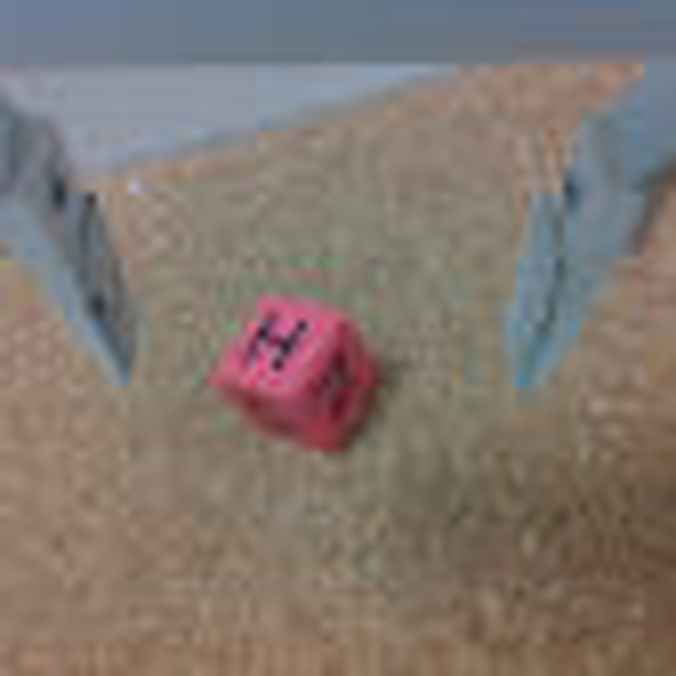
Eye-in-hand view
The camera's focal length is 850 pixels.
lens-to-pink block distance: 26 cm.
